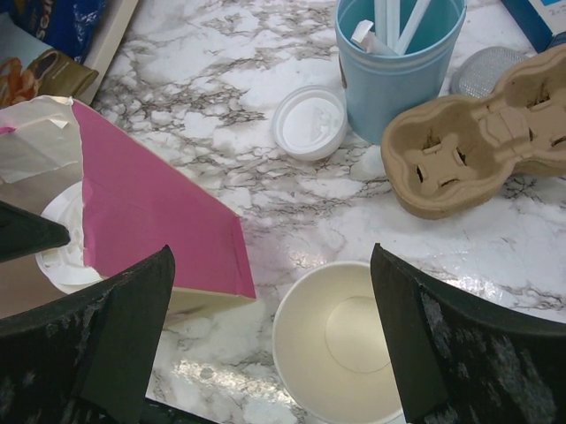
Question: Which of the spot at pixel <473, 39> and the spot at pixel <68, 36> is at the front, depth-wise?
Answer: The spot at pixel <473, 39>.

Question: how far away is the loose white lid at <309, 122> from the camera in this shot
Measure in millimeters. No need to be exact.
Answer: 431 mm.

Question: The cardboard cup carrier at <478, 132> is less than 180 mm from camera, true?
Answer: Nope.

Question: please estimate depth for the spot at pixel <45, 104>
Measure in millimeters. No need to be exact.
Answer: 198 mm.

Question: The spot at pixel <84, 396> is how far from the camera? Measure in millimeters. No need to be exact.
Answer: 84 mm.

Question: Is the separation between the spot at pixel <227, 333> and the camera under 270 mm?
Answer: Nope.

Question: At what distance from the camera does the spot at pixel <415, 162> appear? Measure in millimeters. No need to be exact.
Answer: 366 mm.

